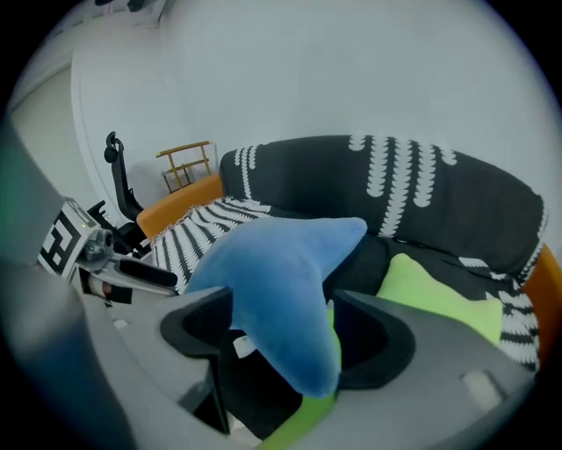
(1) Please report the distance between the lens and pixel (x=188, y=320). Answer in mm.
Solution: Its depth is about 44 mm.
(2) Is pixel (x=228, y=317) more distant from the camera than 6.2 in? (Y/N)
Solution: N
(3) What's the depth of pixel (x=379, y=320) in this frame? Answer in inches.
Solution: That's 1.6 in.
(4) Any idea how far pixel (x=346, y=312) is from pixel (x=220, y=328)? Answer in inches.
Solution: The distance is about 3.0 in.
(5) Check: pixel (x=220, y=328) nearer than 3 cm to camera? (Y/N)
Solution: N
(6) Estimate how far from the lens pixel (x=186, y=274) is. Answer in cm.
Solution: 33.5 cm.
